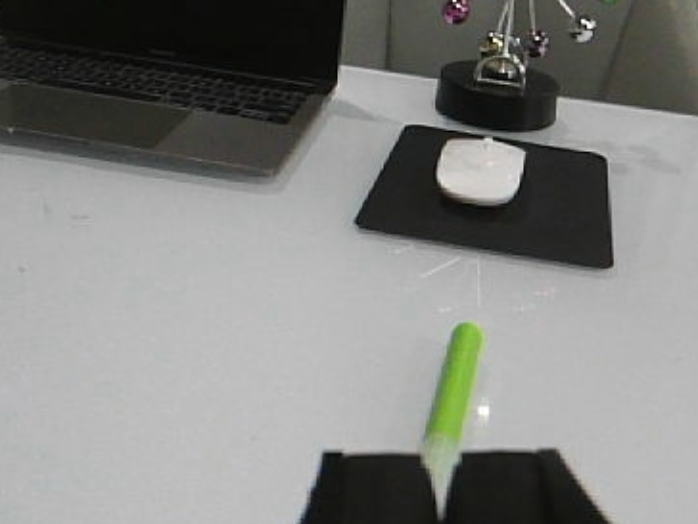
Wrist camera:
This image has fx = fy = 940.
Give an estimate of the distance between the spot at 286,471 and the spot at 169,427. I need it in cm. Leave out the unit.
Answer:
5.6
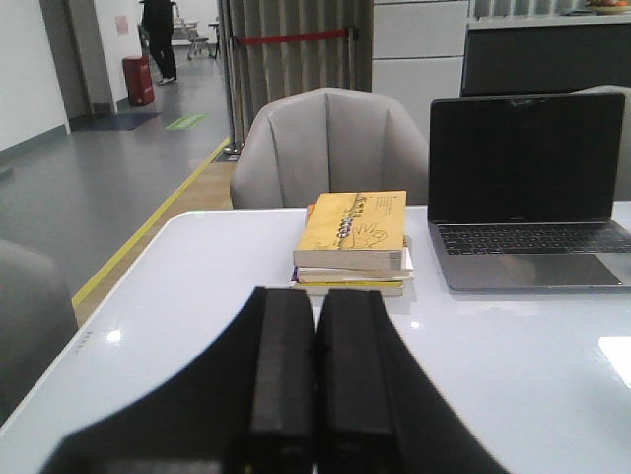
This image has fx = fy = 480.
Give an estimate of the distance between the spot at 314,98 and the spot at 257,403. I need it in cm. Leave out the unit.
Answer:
114.8
